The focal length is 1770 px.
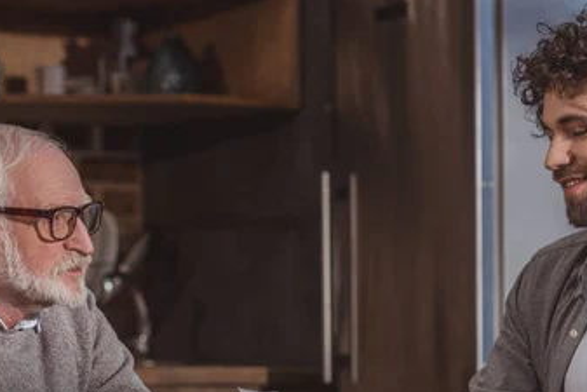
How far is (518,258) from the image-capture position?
3.90m

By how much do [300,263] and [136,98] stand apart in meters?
0.59

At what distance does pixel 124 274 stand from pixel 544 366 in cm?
231

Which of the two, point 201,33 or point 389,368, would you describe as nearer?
point 389,368

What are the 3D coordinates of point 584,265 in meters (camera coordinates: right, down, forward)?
(0.44, 0.11, 2.68)

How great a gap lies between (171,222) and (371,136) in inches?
39.3

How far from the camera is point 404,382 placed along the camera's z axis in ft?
13.3

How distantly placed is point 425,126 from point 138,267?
4.08 ft

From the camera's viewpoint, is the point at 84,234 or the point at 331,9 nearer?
the point at 84,234

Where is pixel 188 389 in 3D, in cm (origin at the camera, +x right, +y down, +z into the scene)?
(-25, 46, 425)

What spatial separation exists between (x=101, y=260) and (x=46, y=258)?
84.1 inches

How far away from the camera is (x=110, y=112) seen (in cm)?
471

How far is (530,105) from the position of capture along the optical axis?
2.89 m

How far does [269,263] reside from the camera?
4608 millimetres

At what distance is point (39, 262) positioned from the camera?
8.71 feet

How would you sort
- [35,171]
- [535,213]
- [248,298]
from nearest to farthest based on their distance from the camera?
[35,171], [535,213], [248,298]

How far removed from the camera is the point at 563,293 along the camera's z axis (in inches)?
106

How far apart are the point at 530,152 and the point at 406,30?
1.37 feet

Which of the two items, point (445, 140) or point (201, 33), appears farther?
point (201, 33)

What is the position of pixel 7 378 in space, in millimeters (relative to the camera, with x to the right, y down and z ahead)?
(-431, 276, 2672)

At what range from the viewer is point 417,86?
4037mm

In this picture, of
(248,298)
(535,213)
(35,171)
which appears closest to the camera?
(35,171)

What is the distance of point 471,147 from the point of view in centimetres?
389
